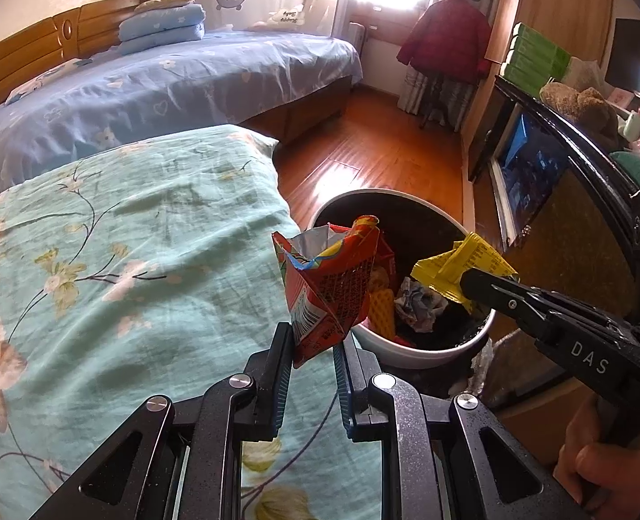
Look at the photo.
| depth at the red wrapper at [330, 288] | 4in. |
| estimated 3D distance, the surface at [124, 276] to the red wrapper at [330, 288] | 6in. |
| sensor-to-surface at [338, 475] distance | 4in. |
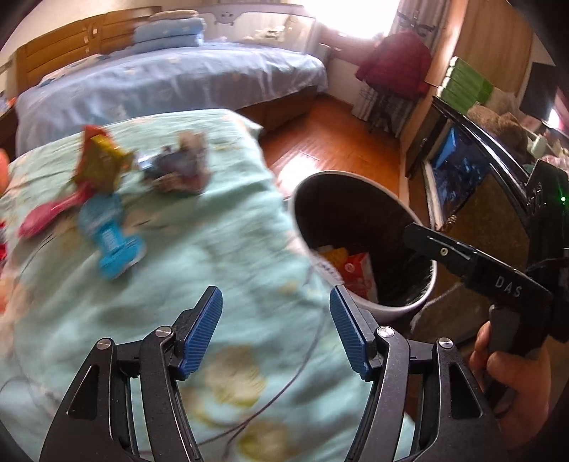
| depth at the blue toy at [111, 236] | 5in. |
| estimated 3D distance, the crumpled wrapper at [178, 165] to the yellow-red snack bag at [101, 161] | 3in. |
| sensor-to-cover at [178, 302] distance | 5in. |
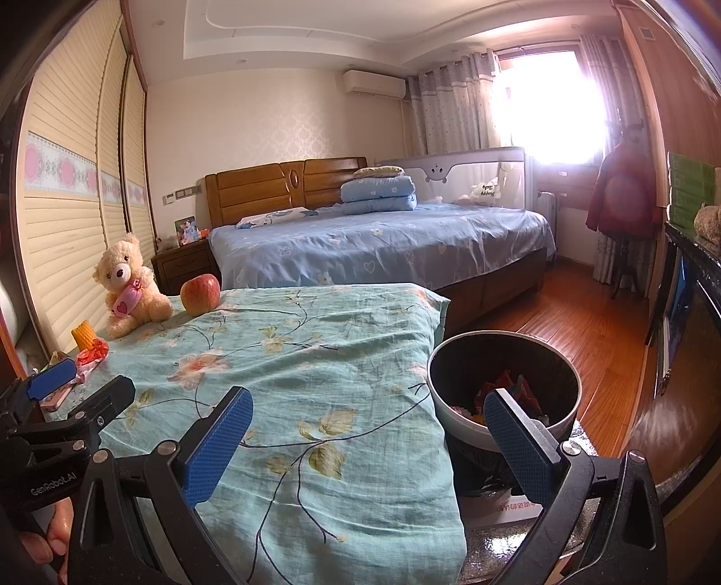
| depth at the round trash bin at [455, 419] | 9in. |
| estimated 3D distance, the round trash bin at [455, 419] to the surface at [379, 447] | 3in. |
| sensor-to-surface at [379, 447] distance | 8in. |
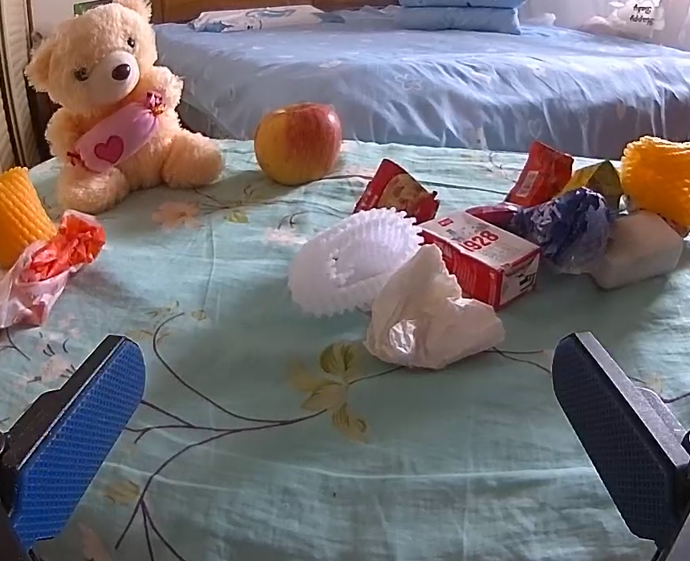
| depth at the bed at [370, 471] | 9in. |
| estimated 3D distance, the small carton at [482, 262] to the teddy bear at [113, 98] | 14in. |
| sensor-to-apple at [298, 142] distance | 18in. |
